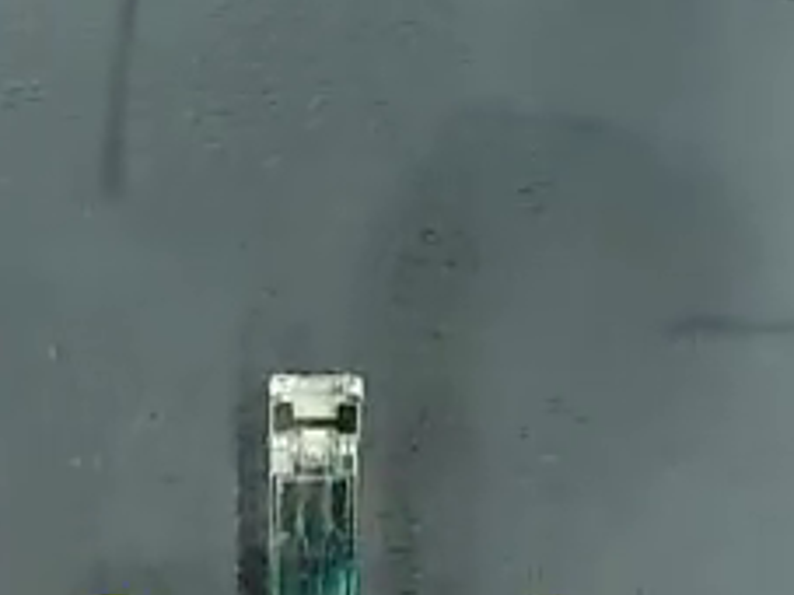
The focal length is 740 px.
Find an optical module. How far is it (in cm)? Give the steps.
Pixel: (316, 589)
Edge pixels: (267, 539), (358, 539)
Apparent span = 358 - 267 = 91 px
Actual span ≈ 1.5 cm
Distance = focal length * actual span / apparent span = 740 * 1.5 / 91 = 12.2 cm
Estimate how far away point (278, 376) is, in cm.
11.7
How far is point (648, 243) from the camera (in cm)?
12.8
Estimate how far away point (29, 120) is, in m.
0.119
